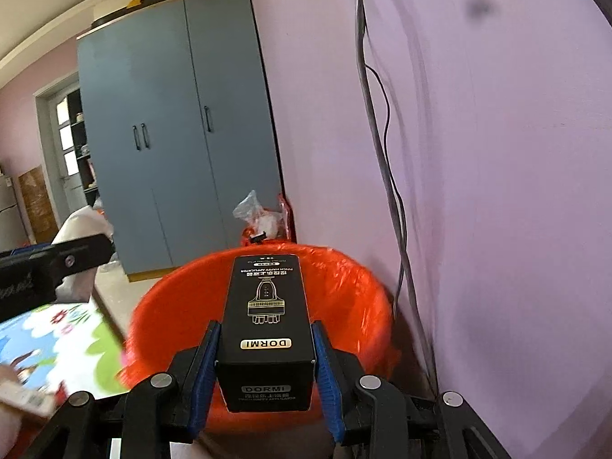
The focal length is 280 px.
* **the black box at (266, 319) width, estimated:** 3.7 centimeters.
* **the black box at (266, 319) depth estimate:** 11.8 centimeters.
